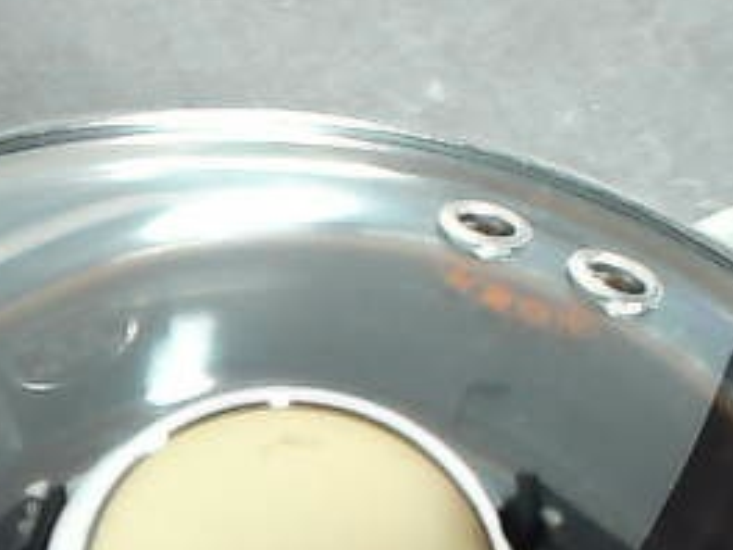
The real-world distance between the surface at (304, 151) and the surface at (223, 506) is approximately 9.1 cm.
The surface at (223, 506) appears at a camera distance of 10.8 cm.
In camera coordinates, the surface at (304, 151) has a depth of 19.0 cm.
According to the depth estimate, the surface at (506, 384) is 17.9 cm from the camera.
